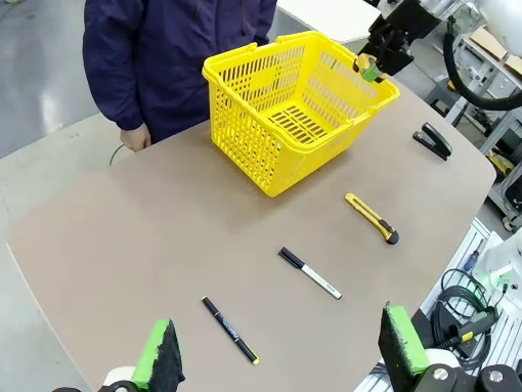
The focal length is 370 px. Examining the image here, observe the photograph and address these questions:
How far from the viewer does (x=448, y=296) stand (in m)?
0.86

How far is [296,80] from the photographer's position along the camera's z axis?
865mm

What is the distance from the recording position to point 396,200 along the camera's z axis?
0.82 metres

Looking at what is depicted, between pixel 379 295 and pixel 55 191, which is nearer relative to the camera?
pixel 379 295

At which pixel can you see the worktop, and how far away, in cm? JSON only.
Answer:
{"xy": [134, 236], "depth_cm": 60.7}

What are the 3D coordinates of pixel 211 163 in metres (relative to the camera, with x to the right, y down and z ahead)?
(-0.099, -0.064, 0.738)

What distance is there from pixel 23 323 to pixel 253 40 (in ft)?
4.30

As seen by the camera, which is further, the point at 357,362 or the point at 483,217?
the point at 483,217

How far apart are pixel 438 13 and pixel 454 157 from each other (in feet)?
2.00

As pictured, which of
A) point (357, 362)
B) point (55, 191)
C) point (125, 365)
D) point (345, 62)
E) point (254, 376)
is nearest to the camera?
point (125, 365)

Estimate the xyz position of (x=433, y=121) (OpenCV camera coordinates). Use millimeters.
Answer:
(538, -232, 1062)

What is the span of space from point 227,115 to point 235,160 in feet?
0.35

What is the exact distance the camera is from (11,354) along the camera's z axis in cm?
110.5

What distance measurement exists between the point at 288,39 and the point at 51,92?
5.969 ft

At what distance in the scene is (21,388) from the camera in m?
1.05

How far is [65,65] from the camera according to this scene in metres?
2.12

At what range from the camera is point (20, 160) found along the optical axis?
1617 millimetres

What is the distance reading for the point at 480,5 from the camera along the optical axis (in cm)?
43.5
